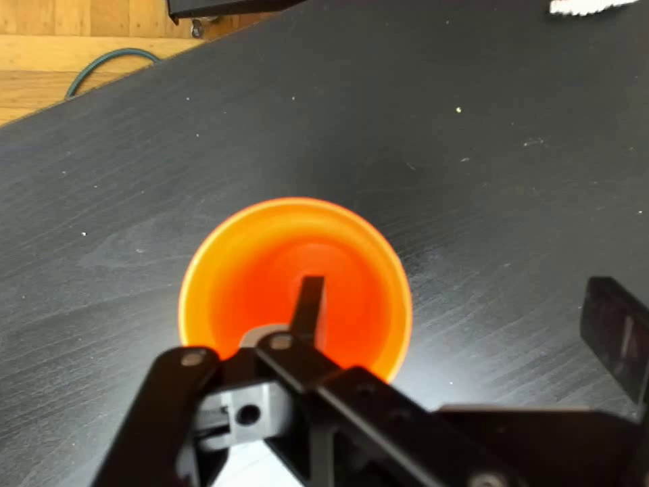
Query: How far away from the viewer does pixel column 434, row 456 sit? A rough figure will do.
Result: approximately 7 centimetres
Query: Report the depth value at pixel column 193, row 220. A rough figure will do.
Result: approximately 27 centimetres
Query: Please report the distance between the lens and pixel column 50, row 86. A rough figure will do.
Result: approximately 73 centimetres
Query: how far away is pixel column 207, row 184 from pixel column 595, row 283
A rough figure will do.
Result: approximately 20 centimetres
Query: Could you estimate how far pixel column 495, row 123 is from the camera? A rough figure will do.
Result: approximately 27 centimetres
